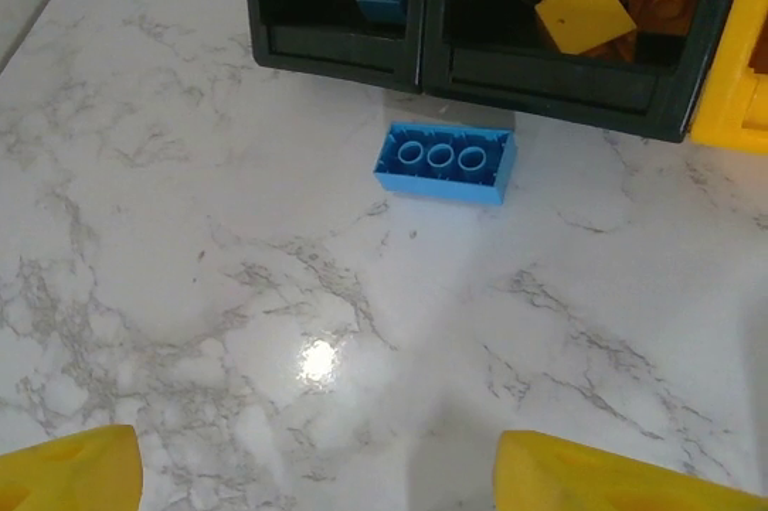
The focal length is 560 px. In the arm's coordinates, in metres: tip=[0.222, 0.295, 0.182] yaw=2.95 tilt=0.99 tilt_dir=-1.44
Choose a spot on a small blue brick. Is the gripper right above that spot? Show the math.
Small blue brick: pixel (435, 160)
Going straight down, the gripper lands at: (496, 503)
Gap right in the image ≈ -0.004 m
Gap up in the image ≈ 0.157 m
Image right, in the arm's axes = (cos(yaw), sin(yaw)) = (cos(2.95), sin(2.95)) = (-0.982, 0.190)
Image up, in the arm's axes = (-sin(yaw), cos(yaw)) = (-0.190, -0.982)
Move = gap right × image right + gap up × image up = -0.004 × (-0.982, 0.190) + 0.157 × (-0.190, -0.982) = (-0.026, -0.155) m
Goal = tip + move = (0.222, 0.295) + (-0.026, -0.155) = (0.196, 0.140) m
Length of the move = √((-0.026)² + (-0.155)²) = 0.157 m
Lined up (within 0.02 m)? 0.157 ≥ 0.02, so no
